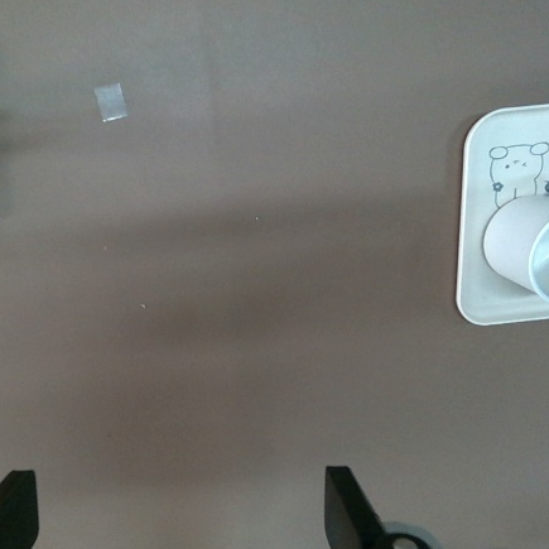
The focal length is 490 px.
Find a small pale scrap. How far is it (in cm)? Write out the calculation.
Location: (107, 96)
Opposite edges: (107, 86), (115, 119)
Span in pixels = √((115 − 107)² + (119 − 86)²) = 34 px
Actual span ≈ 3.0 cm
Distance = focal length × actual span ÷ span in pixels = 490 × 3.0 ÷ 34 = 43.2 cm
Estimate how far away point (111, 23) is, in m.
0.429
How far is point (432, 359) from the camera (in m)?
0.543
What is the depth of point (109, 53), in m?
0.436
